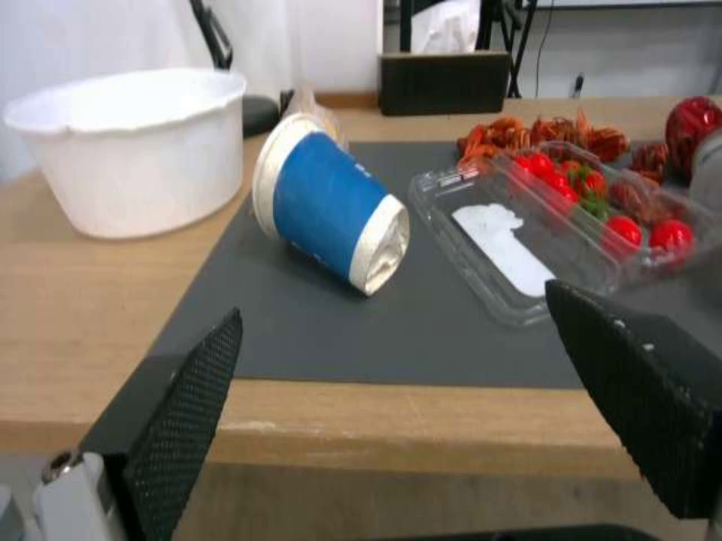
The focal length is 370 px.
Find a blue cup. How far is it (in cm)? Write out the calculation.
Position in the image: (330, 214)
Edge pixels: (278, 239), (364, 168)
Span in pixels = sqrt((364 - 278)^2 + (239 - 168)^2) = 112 px
Actual span: about 8.8 cm
Depth = focal length * actual span / span in pixels = 370 * 8.8 / 112 = 29.1 cm
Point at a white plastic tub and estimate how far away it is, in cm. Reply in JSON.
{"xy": [127, 151], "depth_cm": 31.8}
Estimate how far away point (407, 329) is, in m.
0.260
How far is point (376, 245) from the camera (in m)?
0.265
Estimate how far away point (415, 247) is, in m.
0.336
